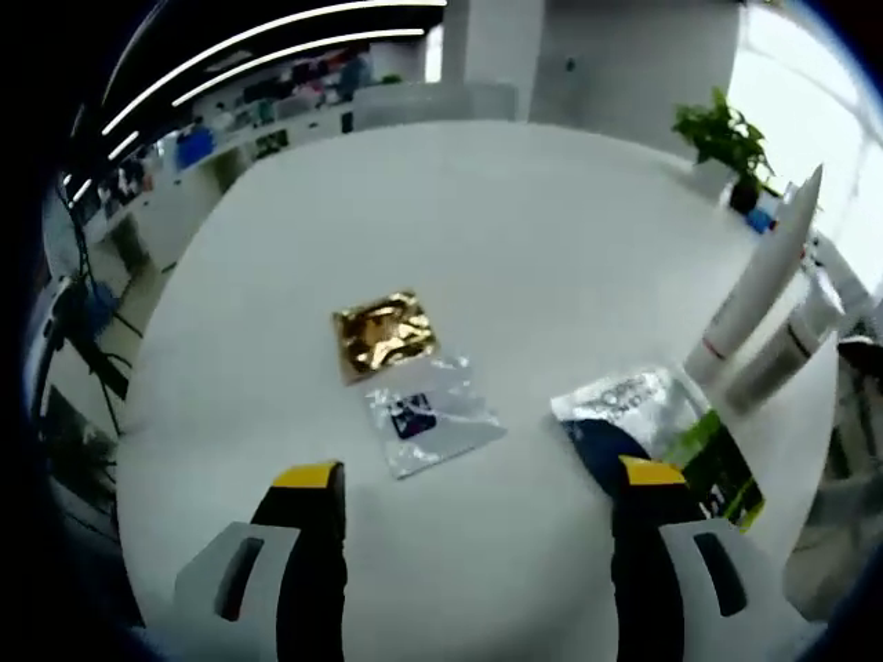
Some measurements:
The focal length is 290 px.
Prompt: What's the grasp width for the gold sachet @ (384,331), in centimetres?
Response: roughly 6.2 centimetres

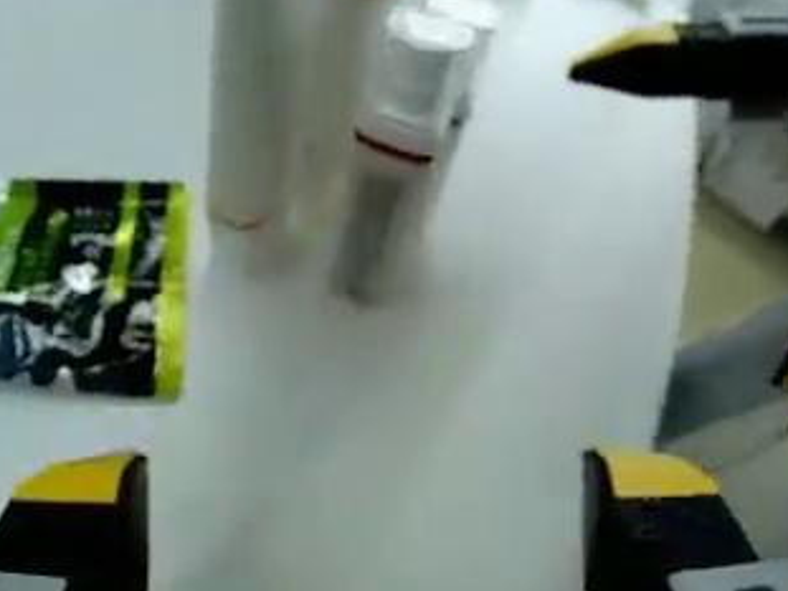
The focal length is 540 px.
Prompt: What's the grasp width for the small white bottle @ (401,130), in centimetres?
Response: roughly 2.9 centimetres

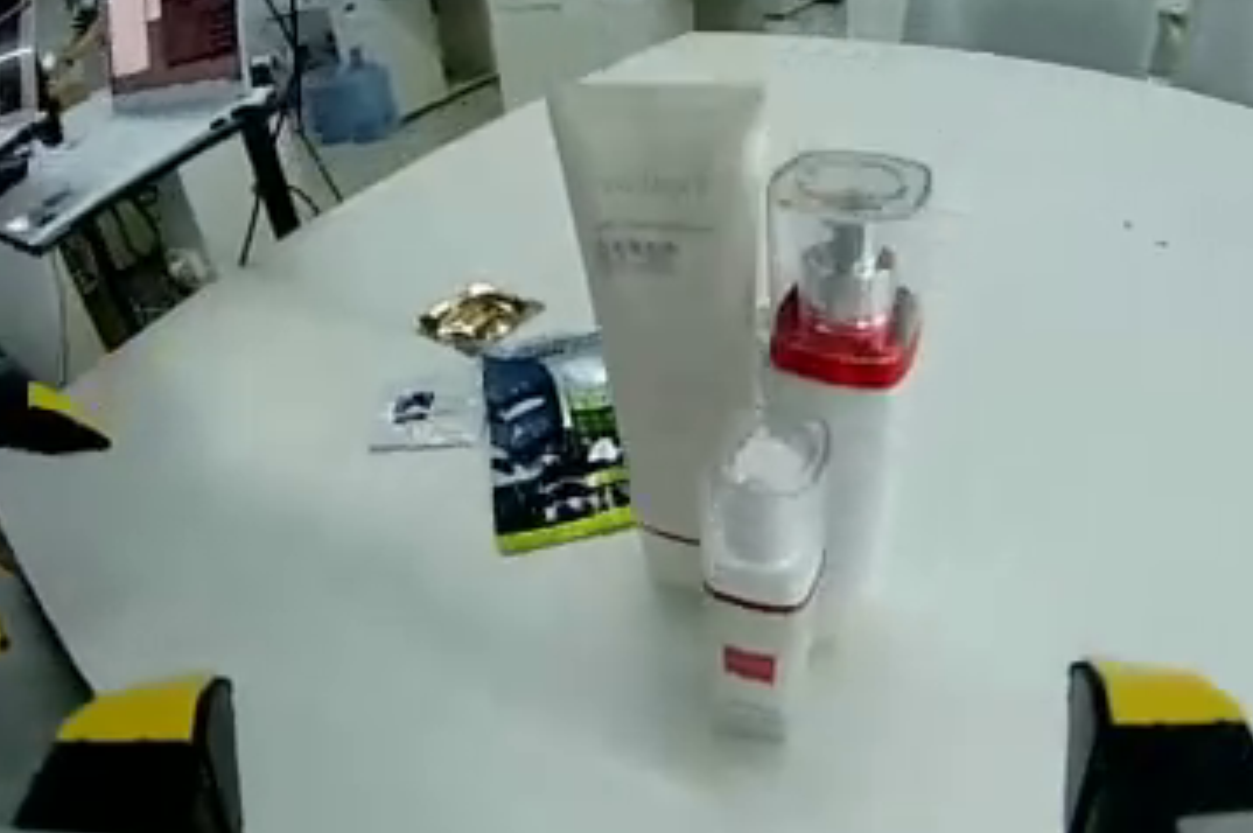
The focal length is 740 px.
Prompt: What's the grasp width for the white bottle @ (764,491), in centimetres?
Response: roughly 2.8 centimetres

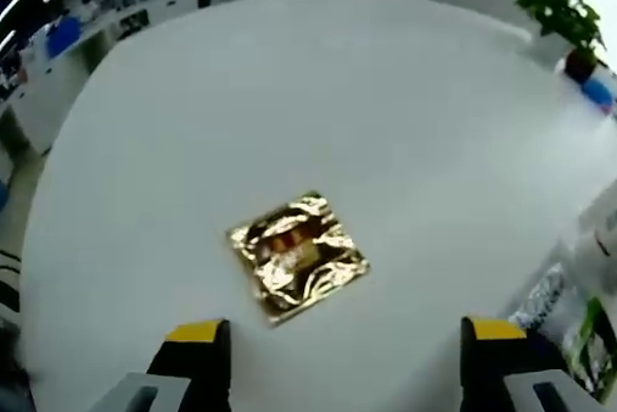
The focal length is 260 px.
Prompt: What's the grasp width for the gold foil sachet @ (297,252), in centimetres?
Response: roughly 6.1 centimetres

